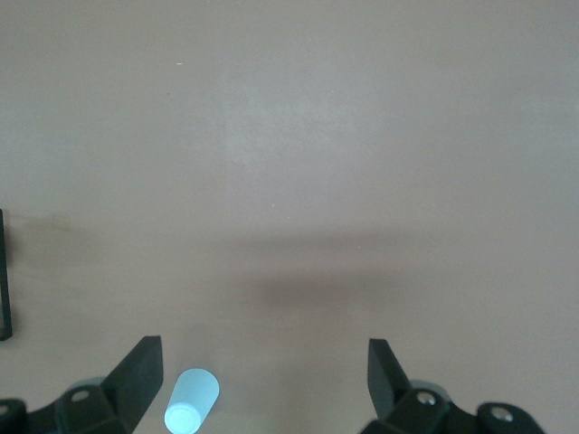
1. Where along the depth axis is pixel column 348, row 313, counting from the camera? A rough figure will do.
It's roughly 0.59 meters from the lens.
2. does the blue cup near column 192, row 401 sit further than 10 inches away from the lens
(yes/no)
yes
